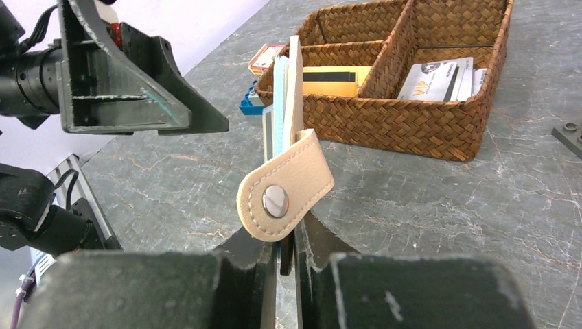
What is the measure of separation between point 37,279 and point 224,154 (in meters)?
0.347

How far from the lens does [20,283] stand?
0.461m

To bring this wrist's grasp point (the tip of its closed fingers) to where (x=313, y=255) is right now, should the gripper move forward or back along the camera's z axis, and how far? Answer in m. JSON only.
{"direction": "back", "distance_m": 0.076}

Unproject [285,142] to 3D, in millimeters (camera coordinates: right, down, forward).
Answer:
(-2, -9, 119)

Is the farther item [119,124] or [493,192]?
[493,192]

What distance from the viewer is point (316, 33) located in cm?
47.3

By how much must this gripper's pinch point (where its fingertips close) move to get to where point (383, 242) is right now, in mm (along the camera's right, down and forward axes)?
(91, 56, 130)

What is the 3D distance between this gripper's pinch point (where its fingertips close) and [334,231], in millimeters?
173

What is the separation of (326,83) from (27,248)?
0.585m

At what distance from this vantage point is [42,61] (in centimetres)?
24.2

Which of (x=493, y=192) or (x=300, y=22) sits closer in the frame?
(x=493, y=192)

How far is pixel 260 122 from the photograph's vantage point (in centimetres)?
47.0

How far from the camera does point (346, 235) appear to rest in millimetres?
299

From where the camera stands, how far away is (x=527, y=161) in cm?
27.2

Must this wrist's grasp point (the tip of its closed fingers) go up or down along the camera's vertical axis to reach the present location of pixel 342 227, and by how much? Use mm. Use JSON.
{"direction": "down", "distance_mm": 48}

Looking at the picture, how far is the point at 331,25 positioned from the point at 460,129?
0.933ft

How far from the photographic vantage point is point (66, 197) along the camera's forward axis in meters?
0.510

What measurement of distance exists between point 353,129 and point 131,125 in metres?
0.224

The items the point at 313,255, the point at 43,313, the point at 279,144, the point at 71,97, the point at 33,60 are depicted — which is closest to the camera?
the point at 43,313

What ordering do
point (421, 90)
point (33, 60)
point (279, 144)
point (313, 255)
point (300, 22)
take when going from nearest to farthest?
point (313, 255) < point (279, 144) < point (33, 60) < point (421, 90) < point (300, 22)

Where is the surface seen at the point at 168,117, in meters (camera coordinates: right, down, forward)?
(-0.086, -0.034, 0.211)

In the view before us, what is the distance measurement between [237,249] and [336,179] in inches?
10.85

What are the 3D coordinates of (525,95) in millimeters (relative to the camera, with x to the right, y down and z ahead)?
(252, -75, 314)

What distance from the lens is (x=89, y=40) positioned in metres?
0.211

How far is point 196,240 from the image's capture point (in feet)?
1.227

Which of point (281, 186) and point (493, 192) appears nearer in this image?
point (281, 186)

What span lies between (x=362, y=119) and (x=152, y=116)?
0.668ft
